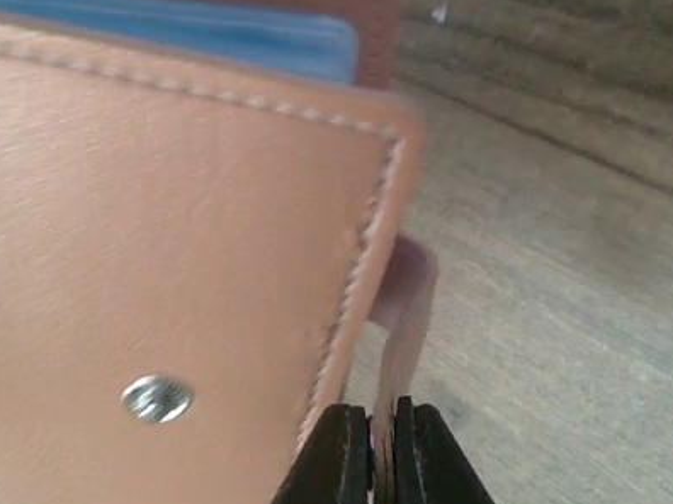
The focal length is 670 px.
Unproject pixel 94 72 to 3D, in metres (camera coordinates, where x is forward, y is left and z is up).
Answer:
(0.069, 0.025, 0.019)

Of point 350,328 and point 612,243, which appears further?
point 612,243

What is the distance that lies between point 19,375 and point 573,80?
141 mm

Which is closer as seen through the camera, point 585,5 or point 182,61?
point 182,61

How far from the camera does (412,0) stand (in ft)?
0.643

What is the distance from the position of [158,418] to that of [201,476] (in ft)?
0.050

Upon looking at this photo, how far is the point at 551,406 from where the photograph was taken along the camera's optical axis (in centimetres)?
18.8

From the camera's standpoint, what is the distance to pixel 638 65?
154 millimetres

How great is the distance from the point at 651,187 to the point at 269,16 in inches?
4.42

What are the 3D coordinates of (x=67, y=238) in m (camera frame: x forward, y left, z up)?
(0.082, 0.032, 0.002)

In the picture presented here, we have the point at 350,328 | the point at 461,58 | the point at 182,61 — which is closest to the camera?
the point at 182,61

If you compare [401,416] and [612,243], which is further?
[612,243]

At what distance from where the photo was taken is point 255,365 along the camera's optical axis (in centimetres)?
9.6

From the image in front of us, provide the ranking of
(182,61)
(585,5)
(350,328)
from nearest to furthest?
(182,61), (350,328), (585,5)

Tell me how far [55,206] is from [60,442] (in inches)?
1.75

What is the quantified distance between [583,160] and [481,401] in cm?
8.0

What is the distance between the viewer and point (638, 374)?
0.552ft

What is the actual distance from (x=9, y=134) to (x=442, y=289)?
0.152 metres

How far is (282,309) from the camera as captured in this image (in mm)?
90

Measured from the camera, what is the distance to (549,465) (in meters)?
0.191

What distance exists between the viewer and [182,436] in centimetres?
10.6

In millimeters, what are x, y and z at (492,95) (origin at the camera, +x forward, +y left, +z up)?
(183, -44, 44)

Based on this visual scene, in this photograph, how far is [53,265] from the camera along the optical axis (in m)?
0.084
